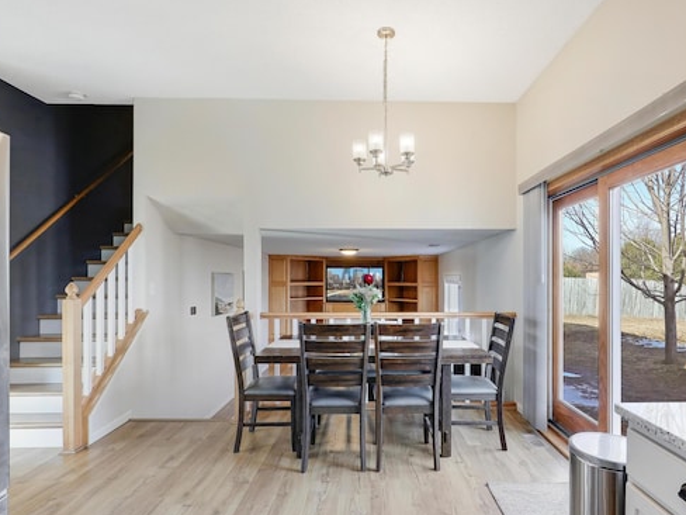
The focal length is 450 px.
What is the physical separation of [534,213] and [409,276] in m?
4.92

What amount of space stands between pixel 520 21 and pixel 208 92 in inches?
110

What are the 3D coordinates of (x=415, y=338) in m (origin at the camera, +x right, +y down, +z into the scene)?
(0.52, 0.58, 3.14)

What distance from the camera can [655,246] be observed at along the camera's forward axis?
93.9 inches

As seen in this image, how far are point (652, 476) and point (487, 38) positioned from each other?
9.54ft

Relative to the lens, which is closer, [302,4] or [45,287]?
[302,4]

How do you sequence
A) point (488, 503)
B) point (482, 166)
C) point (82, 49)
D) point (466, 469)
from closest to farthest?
point (488, 503) < point (466, 469) < point (82, 49) < point (482, 166)

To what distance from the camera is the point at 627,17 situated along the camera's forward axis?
2426 mm

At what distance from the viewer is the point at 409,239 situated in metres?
5.35

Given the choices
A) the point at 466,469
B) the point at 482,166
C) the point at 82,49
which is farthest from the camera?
the point at 482,166

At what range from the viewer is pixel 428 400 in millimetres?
3061

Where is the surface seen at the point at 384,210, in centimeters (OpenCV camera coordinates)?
(42, -46, 442)

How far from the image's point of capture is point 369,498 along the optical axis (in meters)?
2.64

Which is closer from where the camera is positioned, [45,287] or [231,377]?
[45,287]

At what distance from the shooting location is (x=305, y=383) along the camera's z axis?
3048 millimetres

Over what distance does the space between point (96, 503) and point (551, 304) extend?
11.5ft

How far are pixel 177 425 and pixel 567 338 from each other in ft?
11.4

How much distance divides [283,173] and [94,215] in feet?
8.65

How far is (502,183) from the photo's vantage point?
170 inches

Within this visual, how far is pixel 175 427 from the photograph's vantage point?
4076 mm

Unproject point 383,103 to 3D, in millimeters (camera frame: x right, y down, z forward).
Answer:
(402, -1491, 4378)

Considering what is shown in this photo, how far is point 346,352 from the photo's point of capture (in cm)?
301

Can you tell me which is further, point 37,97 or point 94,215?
point 94,215
